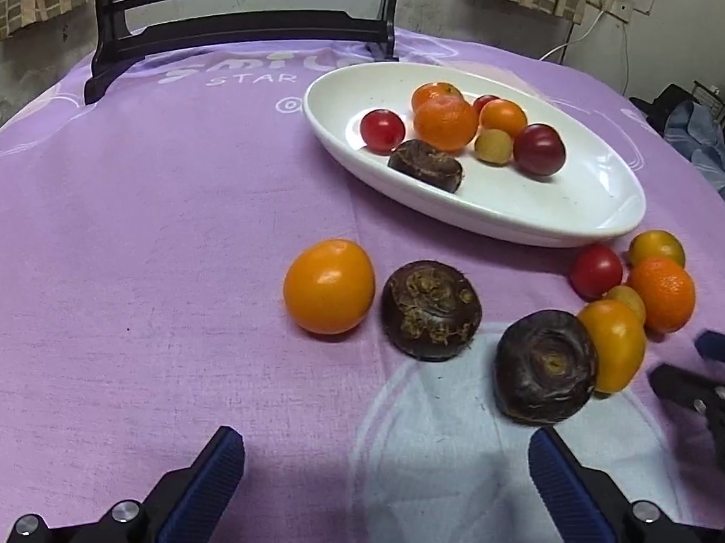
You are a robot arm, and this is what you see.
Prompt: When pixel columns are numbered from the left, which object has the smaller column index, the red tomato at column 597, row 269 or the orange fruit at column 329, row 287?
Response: the orange fruit

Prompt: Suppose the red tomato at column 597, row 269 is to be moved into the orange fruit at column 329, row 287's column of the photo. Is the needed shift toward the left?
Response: yes

